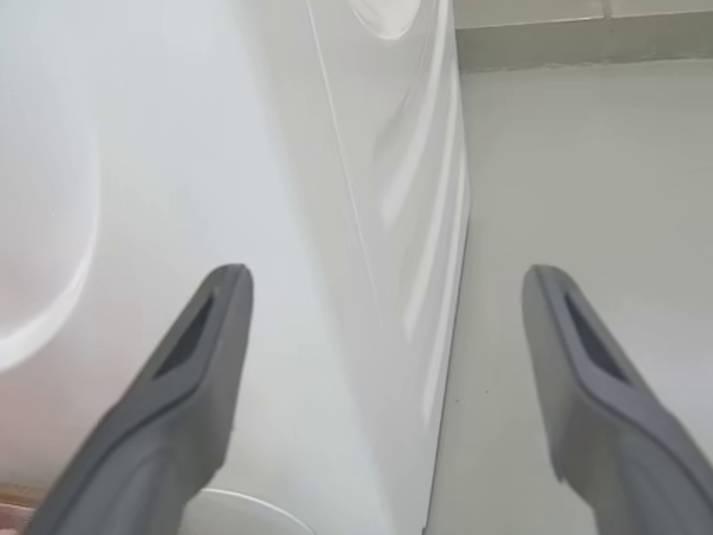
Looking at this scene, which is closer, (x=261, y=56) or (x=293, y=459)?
(x=261, y=56)

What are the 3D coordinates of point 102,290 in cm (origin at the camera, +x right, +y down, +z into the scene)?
(-12.2, 1.1, 32.8)

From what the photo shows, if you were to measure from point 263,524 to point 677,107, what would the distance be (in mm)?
808

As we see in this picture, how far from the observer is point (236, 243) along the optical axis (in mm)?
289

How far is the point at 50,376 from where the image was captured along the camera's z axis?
389mm

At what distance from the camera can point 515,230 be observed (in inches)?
31.64

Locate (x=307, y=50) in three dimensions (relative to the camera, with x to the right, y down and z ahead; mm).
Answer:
(-20, -87, 270)

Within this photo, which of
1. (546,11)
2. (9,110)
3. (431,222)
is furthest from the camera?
(546,11)

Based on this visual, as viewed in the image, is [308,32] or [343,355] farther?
[343,355]

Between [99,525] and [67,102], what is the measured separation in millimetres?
244

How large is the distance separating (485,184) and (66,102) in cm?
66.9

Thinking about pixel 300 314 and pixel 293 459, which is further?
pixel 293 459

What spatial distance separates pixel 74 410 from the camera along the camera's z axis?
16.16 inches

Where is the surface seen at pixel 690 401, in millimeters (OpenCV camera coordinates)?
(292, 119, 597)

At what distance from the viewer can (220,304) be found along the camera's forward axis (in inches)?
3.89

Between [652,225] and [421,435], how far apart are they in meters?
0.431

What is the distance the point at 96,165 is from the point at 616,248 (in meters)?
0.625

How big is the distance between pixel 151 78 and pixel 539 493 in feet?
1.514

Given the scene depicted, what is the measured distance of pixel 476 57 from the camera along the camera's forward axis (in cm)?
109.0

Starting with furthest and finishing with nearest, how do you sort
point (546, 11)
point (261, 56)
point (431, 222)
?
point (546, 11) → point (431, 222) → point (261, 56)

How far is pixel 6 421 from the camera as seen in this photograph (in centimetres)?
43.7

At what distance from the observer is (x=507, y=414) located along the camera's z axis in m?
0.621

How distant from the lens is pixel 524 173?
0.885m
